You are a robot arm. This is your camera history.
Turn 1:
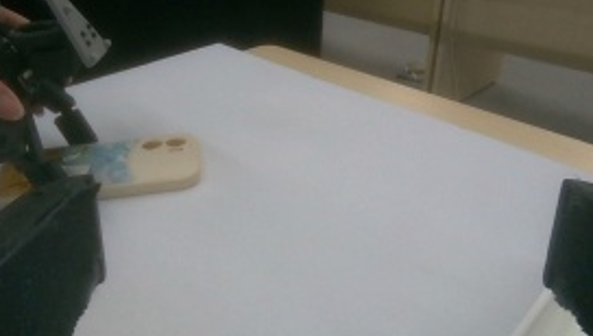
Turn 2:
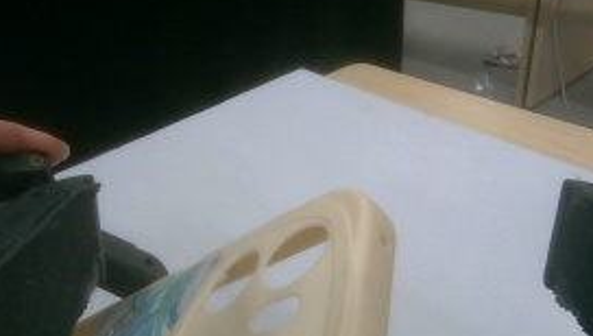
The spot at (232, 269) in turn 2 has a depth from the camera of 13 cm.
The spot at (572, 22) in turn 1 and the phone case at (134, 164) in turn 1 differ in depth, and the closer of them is the phone case at (134, 164) in turn 1.
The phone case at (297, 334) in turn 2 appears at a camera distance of 9 cm.
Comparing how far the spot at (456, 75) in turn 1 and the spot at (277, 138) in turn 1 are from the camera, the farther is the spot at (456, 75) in turn 1.
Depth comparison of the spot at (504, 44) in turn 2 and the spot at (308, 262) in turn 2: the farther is the spot at (504, 44) in turn 2.
